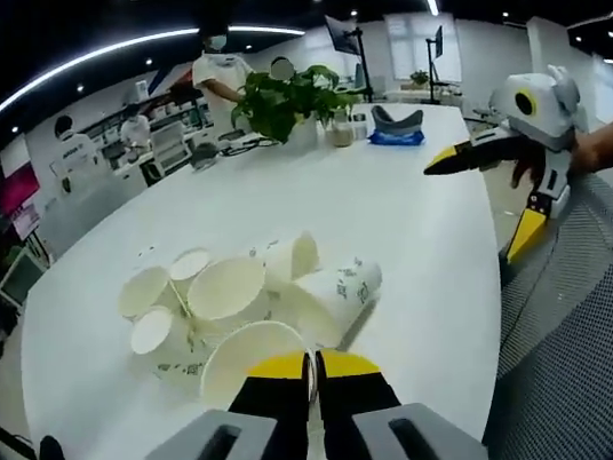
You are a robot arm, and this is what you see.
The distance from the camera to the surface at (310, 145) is 0.791 m.
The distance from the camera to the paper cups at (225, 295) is 0.186 m.
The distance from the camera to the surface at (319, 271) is 0.214 m.
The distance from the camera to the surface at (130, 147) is 2.892 m.
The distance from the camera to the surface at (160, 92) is 4.205 m.
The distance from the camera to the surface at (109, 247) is 0.517 m.
